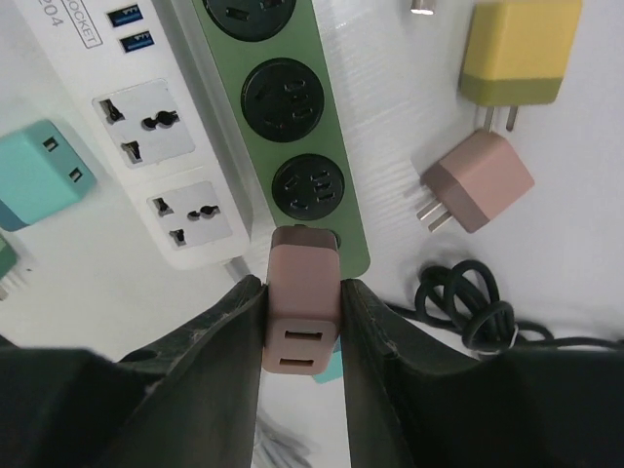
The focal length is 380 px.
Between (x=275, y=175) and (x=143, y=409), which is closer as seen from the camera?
(x=143, y=409)

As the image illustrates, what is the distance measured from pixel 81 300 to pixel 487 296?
0.933 feet

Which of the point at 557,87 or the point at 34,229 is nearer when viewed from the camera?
the point at 557,87

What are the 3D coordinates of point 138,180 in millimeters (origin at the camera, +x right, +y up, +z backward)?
(-81, 24, -181)

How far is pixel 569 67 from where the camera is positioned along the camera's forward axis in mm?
201

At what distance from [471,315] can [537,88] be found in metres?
0.156

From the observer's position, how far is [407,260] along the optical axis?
264 mm

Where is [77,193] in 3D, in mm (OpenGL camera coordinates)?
(-117, 19, -191)

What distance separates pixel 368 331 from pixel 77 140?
0.613 feet

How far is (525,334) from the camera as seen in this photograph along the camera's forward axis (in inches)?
12.41

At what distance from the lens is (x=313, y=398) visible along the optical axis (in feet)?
1.119

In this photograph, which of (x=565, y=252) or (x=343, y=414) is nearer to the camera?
(x=565, y=252)

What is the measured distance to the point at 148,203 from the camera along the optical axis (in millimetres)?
188

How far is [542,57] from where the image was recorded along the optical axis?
171mm

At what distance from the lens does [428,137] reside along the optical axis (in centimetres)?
21.5

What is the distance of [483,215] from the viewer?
0.707 feet

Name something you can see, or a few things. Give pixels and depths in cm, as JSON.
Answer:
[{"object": "white power strip", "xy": [146, 117], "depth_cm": 16.6}, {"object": "pink plug", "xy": [303, 292], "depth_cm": 13.3}]

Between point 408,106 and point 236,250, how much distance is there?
0.120 metres
